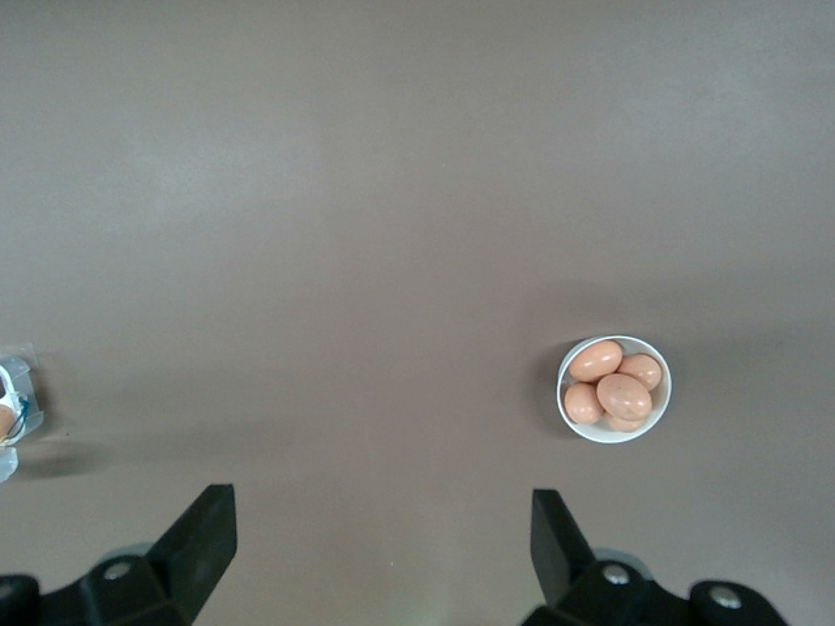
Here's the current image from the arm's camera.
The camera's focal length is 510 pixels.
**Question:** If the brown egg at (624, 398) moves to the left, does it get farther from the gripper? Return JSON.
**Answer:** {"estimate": false}

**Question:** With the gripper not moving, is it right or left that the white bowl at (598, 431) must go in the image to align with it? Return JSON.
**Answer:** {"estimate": "left"}

